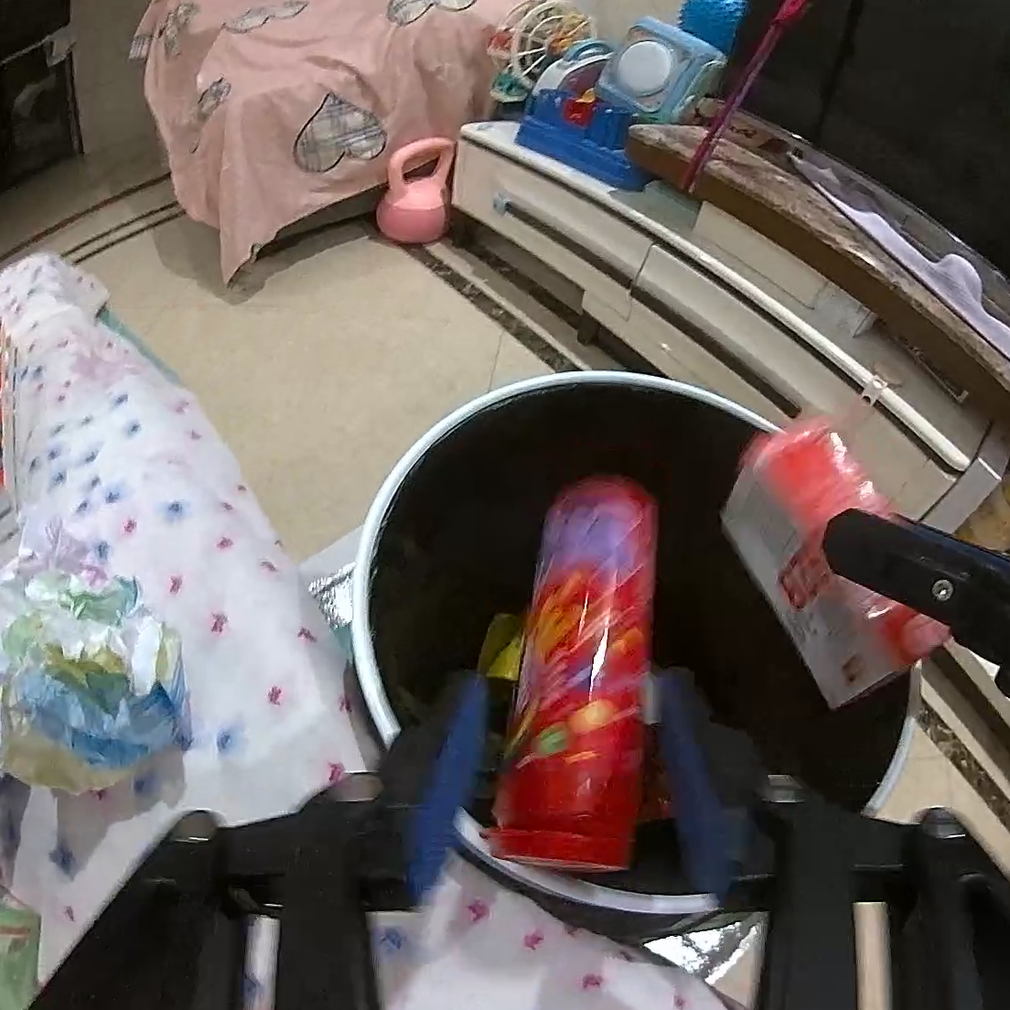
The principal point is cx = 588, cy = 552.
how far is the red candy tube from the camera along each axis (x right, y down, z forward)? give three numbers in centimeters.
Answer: 0.3, 2.4, 10.1
